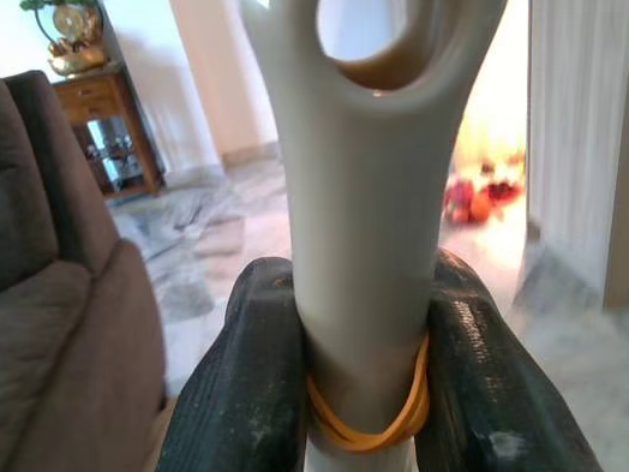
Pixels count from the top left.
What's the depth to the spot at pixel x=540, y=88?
131.9 centimetres
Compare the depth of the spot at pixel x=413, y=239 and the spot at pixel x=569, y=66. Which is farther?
the spot at pixel x=569, y=66
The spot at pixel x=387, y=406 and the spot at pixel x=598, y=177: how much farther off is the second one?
107.1 centimetres
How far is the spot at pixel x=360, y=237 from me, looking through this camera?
6.2 centimetres
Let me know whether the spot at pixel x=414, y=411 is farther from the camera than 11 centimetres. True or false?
false
